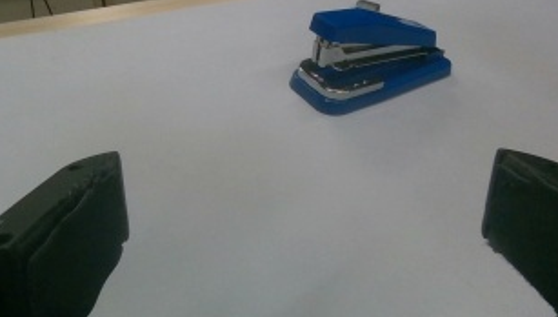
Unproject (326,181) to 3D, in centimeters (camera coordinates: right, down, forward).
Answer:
(2.7, 1.3, 22.5)

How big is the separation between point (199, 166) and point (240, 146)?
0.030 meters

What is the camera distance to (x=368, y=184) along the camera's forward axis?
225mm

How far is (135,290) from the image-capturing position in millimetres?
167

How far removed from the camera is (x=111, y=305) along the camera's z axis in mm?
162

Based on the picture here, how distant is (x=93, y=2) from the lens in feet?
4.410

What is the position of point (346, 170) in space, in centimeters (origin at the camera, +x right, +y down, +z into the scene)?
(3.9, 0.7, 23.3)

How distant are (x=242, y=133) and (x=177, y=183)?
0.057 metres

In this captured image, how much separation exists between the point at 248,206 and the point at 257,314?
0.191ft

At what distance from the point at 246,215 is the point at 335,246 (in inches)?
1.84

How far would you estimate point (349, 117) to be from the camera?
0.900 feet

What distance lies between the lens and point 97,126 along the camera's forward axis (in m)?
0.249

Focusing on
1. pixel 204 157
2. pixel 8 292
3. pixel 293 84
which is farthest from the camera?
pixel 293 84

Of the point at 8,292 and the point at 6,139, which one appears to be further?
the point at 6,139

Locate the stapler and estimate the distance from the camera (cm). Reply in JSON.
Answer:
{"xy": [371, 61], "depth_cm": 28.6}

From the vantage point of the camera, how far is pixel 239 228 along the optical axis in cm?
19.6

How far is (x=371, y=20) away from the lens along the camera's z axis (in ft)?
0.877

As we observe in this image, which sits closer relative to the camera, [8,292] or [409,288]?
[8,292]
